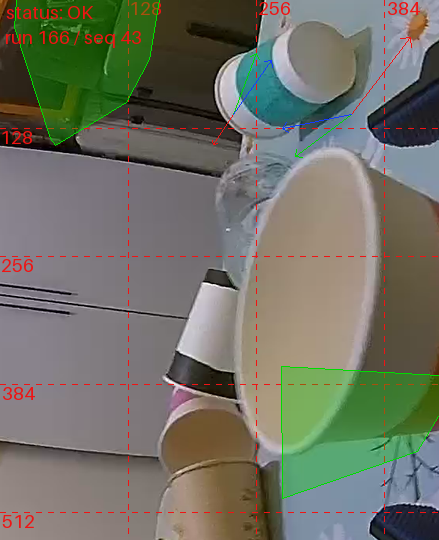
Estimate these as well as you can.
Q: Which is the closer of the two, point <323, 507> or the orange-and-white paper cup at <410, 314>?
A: The orange-and-white paper cup at <410, 314>
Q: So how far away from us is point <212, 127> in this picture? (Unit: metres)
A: 1.377 m
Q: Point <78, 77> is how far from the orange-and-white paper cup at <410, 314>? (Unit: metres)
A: 1.303 m
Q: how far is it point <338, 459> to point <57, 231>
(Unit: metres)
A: 1.476 m
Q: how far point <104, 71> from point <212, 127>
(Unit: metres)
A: 0.373 m
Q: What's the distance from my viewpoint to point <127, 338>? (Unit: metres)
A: 1.622 m
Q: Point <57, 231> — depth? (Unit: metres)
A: 1.564 m
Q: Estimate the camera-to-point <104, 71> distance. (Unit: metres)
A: 1.140 m
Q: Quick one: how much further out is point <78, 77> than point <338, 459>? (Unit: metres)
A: 0.954 m
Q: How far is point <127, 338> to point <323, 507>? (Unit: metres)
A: 1.430 m
